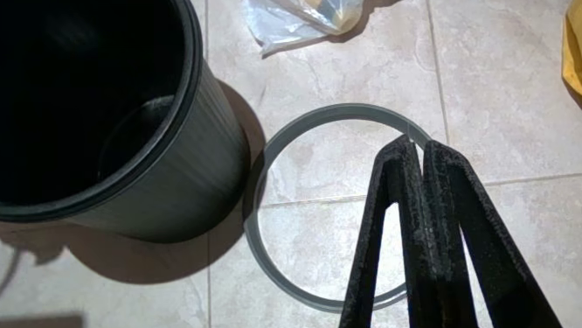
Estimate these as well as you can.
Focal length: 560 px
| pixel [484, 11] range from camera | 73.1 cm |
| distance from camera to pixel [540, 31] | 70.9 cm |
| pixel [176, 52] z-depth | 65.6 cm |
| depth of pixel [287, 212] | 70.4 cm |
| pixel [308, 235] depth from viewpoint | 69.1 cm |
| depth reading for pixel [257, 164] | 72.6 cm |
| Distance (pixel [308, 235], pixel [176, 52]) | 25.8 cm |
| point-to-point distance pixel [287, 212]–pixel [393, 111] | 18.6 cm |
